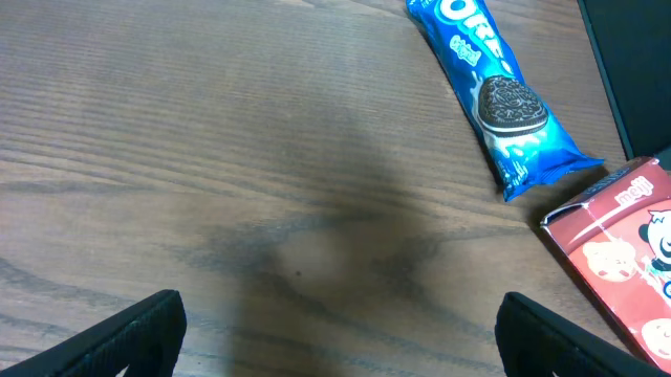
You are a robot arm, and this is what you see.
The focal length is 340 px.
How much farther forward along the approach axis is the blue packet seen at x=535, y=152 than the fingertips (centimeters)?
around 11.6 centimeters
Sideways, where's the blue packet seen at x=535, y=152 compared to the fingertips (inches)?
right: 4.6 inches
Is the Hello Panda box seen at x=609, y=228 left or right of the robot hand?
right
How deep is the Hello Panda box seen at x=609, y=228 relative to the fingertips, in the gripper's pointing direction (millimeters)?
around 78 millimeters
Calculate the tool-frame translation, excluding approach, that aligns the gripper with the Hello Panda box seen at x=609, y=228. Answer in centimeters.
right: 14.2 centimeters / down: 2.4 centimeters
